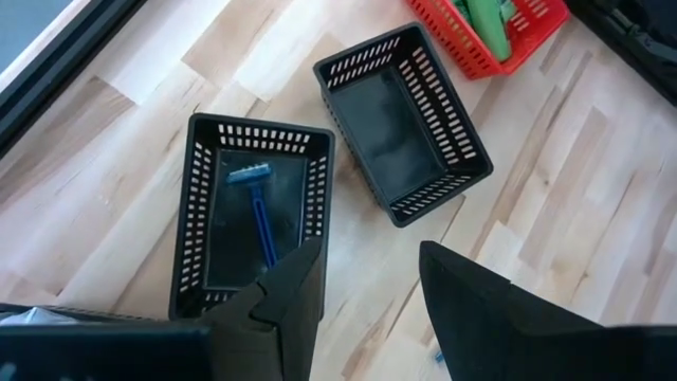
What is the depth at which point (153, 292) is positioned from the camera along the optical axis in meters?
0.290

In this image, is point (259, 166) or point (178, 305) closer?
point (178, 305)

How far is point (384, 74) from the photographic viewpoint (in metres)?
0.354

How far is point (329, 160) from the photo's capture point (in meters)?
0.280

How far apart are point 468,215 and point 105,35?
15.09 inches

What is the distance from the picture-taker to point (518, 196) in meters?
0.387

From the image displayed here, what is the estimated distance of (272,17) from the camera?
33.4cm

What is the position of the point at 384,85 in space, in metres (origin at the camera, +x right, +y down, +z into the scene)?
(0.044, -0.112, 0.353)

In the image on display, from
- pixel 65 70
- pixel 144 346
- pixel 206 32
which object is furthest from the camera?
pixel 206 32

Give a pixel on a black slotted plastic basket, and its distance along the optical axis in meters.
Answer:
(231, 243), 0.306 meters

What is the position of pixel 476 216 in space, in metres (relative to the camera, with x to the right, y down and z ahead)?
(0.147, 0.024, 0.372)

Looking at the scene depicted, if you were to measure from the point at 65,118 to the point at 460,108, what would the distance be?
1.127 feet

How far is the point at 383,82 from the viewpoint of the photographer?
35.3 cm

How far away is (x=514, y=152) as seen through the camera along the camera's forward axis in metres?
0.390

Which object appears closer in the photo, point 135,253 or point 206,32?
point 135,253

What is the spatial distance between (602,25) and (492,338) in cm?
52.6

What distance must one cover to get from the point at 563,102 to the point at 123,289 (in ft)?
1.668

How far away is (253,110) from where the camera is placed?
322 millimetres
